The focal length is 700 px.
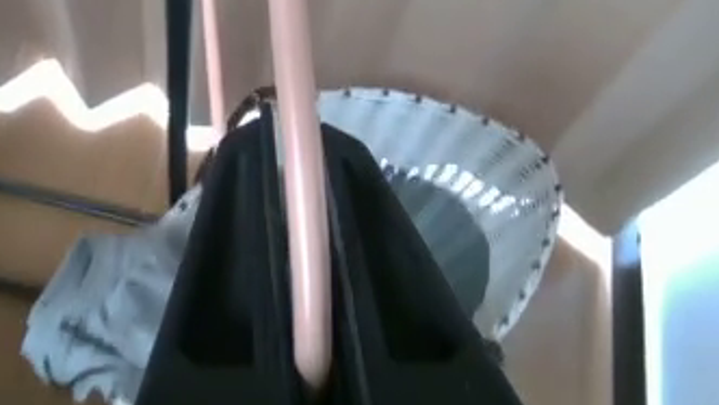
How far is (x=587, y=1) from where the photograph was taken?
0.947 m

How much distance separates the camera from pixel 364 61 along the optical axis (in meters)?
1.069

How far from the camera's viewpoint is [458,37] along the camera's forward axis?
101.1 centimetres

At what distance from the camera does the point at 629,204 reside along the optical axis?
1.184 meters

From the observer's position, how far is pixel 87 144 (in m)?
1.114

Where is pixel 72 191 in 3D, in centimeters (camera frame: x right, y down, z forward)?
(-45.9, -1.6, 108.1)

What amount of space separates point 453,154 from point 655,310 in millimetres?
484

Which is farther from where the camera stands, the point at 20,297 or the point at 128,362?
the point at 20,297

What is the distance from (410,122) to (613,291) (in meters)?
0.587

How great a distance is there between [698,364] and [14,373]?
951mm

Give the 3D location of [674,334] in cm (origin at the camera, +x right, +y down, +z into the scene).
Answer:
(44.1, 18.7, 109.7)

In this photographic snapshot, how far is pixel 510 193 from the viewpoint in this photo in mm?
848

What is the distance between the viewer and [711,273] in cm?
104.7

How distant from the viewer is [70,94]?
1.142 metres

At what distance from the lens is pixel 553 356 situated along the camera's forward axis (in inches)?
46.59

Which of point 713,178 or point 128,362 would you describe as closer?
point 128,362

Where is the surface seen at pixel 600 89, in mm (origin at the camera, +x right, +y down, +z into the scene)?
(343, -163, 1082)

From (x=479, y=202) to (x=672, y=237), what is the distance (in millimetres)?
415

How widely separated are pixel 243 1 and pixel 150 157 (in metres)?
0.321

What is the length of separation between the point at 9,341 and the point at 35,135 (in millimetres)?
339
